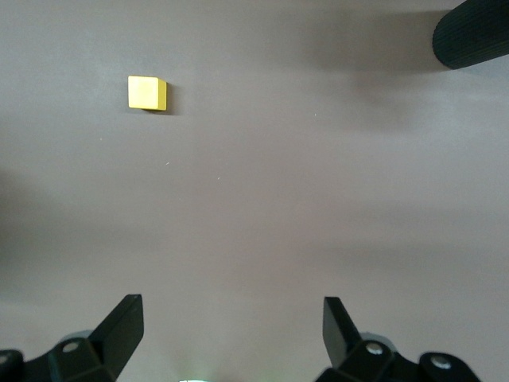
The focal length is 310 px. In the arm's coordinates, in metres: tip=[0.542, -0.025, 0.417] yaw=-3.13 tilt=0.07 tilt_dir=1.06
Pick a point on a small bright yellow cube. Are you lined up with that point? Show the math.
Small bright yellow cube: pixel (147, 94)
Where the gripper would land: (255, 185)
Error right in the image ≈ -0.175 m
Error up in the image ≈ 0.160 m
Image right, in the arm's axes = (cos(yaw), sin(yaw)) = (cos(-3.13), sin(-3.13)) = (-1.000, -0.012)
Image up, in the arm's axes = (-sin(yaw), cos(yaw)) = (0.012, -1.000)
Move = error right * image right + error up * image up = -0.175 * (-1.000, -0.012) + 0.160 * (0.012, -1.000) = (0.177, -0.158) m
New position = tip + move = (0.542, -0.025) + (0.177, -0.158) = (0.719, -0.183) m
Length of the move = sqrt(0.177^2 + (-0.158)^2) = 0.237 m
Lined up (within 0.02 m)? 0.237 >= 0.02, so no
